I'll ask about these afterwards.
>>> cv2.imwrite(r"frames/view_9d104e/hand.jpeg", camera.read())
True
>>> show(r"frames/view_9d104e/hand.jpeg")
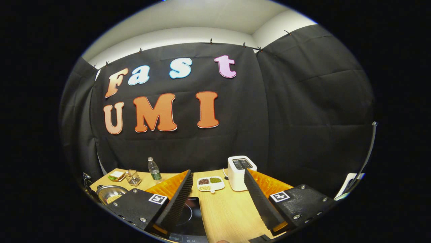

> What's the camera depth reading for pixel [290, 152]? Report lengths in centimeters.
66.3 centimeters
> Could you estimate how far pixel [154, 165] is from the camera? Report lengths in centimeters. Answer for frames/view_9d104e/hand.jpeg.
52.1 centimeters
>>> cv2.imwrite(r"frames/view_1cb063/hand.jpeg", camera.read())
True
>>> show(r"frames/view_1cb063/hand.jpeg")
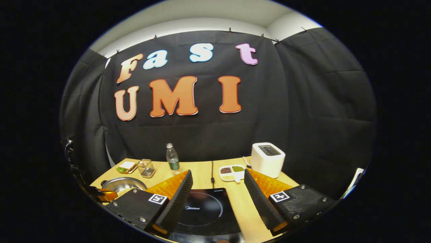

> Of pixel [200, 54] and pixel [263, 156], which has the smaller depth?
pixel [263, 156]
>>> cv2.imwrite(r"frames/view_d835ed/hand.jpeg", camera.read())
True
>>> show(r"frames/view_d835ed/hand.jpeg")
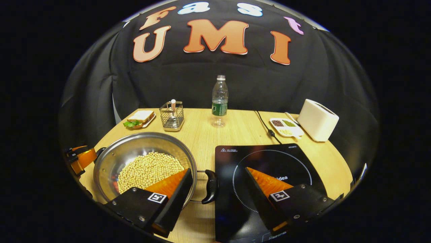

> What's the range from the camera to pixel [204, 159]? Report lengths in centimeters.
30.1 centimeters
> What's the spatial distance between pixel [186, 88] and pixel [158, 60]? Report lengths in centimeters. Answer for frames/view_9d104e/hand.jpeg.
46.5 centimeters
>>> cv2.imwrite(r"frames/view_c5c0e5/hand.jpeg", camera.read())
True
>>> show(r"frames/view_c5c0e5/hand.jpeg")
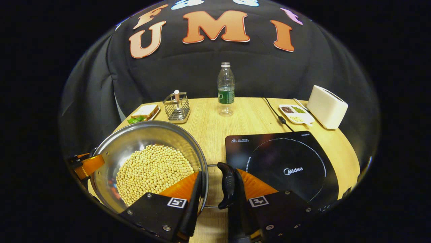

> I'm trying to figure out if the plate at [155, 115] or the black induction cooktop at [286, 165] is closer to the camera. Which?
the black induction cooktop
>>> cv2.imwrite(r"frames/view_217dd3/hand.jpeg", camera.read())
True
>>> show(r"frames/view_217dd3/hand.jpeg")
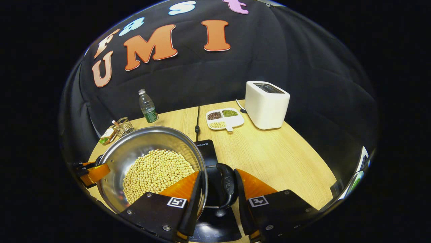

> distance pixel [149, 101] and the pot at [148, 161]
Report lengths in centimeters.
31.5 centimeters
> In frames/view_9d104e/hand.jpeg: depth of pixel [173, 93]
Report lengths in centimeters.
76.1 centimeters
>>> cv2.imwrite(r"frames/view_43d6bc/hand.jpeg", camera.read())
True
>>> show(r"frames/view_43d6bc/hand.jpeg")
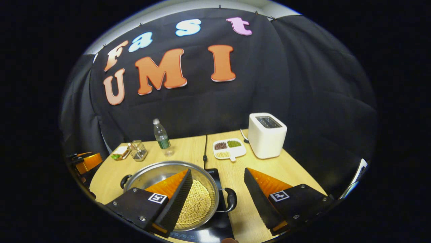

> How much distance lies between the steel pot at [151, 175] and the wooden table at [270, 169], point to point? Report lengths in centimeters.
45.1 centimeters
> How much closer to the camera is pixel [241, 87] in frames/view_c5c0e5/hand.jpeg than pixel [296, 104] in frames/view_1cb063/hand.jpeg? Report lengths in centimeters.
10.5 centimeters
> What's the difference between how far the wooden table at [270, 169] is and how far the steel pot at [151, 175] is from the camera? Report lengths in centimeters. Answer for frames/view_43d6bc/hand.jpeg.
10.1 centimeters
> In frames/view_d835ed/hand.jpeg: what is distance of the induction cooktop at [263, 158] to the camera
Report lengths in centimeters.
24.3 centimeters
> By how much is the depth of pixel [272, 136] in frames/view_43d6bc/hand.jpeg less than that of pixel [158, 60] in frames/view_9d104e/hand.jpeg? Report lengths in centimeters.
35.3 centimeters
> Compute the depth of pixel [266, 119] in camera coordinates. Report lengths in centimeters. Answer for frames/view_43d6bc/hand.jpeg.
49.4 centimeters
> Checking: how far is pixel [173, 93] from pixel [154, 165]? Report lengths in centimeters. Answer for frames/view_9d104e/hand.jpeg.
59.3 centimeters
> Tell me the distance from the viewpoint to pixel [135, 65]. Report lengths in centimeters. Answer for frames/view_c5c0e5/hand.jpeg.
47.5 centimeters
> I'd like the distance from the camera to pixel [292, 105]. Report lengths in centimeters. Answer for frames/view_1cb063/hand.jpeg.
77.2 centimeters
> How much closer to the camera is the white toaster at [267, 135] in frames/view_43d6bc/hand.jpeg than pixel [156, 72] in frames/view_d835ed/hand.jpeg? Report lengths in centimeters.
16.6 centimeters
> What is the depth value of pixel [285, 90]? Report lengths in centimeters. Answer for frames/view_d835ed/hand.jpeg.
61.6 centimeters
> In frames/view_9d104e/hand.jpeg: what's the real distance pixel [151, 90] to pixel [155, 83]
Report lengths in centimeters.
7.9 centimeters
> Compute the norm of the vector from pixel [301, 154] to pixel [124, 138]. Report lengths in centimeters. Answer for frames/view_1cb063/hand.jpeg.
157.1 centimeters
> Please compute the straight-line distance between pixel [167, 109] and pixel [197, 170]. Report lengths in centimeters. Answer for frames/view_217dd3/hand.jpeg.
64.1 centimeters
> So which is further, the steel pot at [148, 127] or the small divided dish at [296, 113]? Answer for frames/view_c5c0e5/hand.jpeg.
the small divided dish
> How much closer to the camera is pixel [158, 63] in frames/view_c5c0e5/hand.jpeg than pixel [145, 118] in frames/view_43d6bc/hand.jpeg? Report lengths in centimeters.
19.8 centimeters
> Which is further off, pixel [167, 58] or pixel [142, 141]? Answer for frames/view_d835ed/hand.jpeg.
pixel [167, 58]
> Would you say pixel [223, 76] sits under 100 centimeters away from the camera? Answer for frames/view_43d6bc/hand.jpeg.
yes
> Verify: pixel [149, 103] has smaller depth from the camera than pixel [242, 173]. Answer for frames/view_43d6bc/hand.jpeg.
no
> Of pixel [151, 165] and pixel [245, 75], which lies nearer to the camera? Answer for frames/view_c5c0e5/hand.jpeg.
pixel [151, 165]
